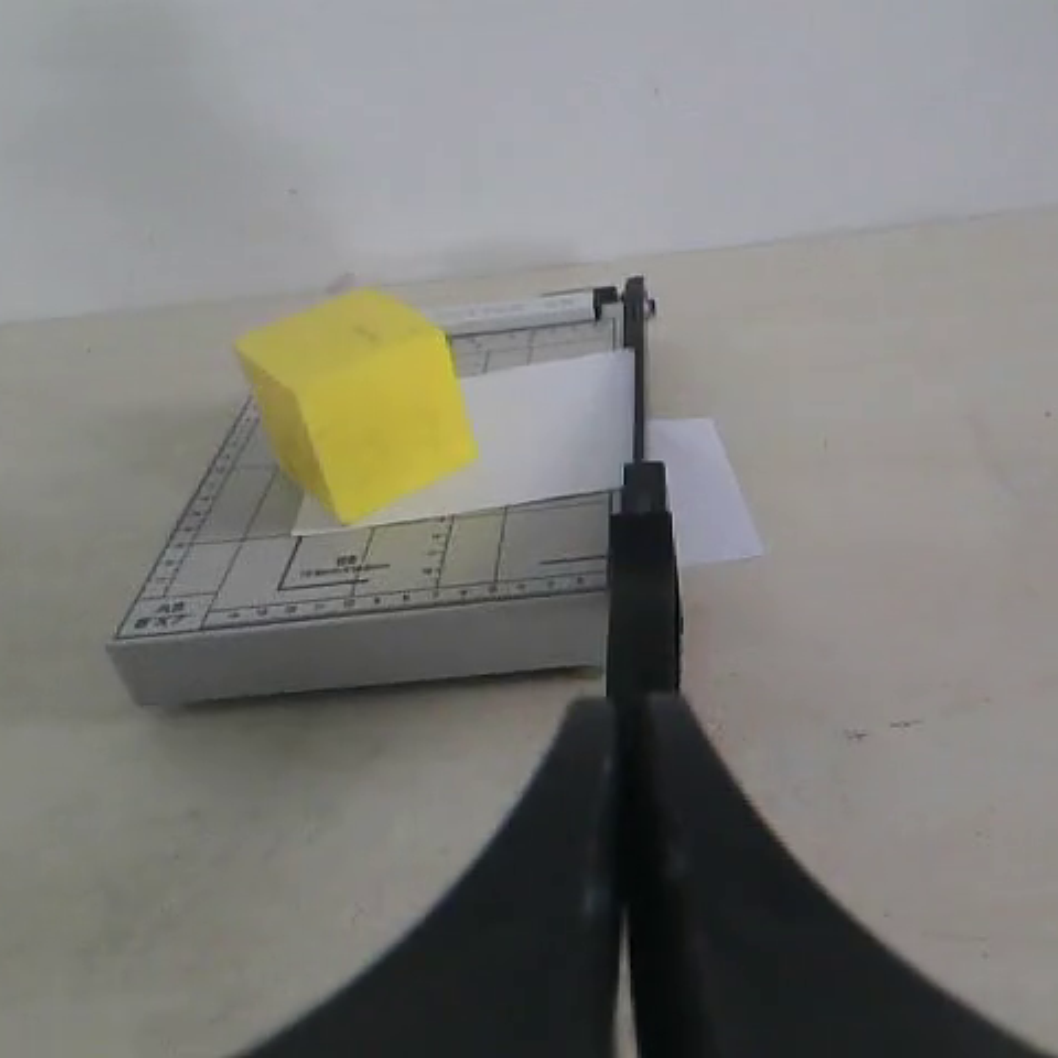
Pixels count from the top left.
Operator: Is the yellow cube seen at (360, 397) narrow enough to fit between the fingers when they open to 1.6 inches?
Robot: No.
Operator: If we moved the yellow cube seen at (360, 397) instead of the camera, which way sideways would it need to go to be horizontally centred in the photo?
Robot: Right.
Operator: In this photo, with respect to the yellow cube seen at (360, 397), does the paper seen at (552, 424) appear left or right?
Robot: Right.
